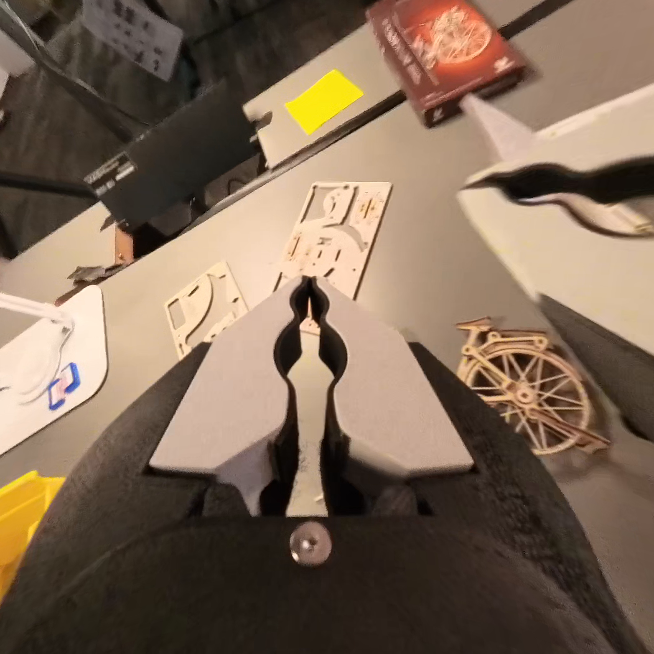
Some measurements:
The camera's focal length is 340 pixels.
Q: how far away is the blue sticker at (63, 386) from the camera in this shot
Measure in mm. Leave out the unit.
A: 394
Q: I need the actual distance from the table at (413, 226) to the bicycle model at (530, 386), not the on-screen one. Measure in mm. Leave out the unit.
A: 163
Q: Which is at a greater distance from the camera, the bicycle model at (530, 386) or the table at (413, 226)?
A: table
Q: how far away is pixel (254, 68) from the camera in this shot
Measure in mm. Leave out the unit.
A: 1812
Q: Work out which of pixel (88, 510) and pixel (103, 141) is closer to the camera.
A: pixel (88, 510)
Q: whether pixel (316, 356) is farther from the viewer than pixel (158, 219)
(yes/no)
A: no
